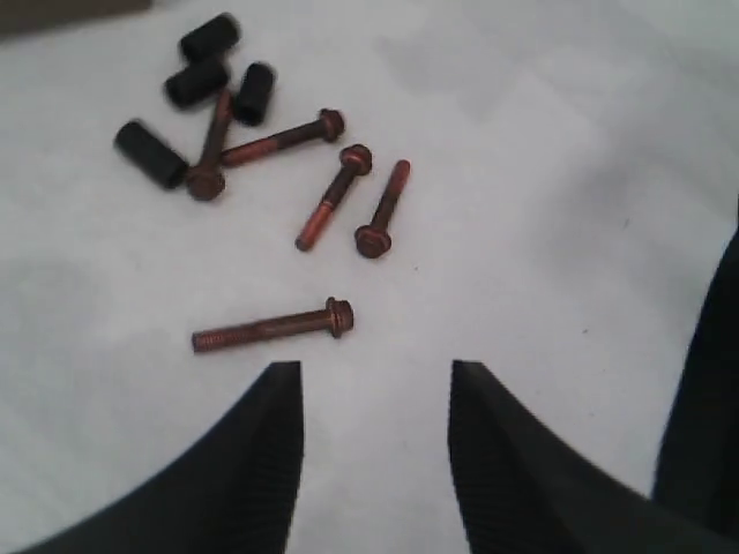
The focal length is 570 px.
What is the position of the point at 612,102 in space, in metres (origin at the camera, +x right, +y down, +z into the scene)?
(0.198, -0.123, 0.471)

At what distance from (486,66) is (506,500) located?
15.13 inches

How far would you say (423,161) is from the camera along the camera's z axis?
350mm

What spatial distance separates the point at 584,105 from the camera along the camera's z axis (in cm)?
45.1

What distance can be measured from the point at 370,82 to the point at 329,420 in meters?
0.209

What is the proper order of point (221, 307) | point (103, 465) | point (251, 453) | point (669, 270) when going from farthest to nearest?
1. point (669, 270)
2. point (221, 307)
3. point (103, 465)
4. point (251, 453)

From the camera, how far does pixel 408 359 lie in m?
0.285

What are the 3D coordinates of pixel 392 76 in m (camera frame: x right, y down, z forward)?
(0.014, -0.113, 0.369)

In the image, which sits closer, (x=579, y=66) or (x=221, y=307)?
(x=221, y=307)

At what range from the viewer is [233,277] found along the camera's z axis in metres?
0.266

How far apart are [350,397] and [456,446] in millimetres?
159

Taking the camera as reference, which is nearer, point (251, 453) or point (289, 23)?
point (251, 453)

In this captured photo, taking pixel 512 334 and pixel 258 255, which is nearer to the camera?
pixel 258 255

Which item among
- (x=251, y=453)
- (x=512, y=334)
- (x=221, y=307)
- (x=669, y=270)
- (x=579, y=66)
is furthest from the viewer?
(x=579, y=66)

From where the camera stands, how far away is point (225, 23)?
0.998 feet

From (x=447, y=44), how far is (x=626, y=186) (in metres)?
0.169

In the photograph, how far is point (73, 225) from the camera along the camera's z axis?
0.803 ft

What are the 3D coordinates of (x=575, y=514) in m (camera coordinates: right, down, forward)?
(0.023, 0.030, 0.066)

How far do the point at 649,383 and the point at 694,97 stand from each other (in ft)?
1.062

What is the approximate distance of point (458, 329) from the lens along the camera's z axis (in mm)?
306

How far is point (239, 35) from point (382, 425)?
0.216m

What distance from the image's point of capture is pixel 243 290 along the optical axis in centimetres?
26.5

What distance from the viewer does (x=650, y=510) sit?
0.067 m
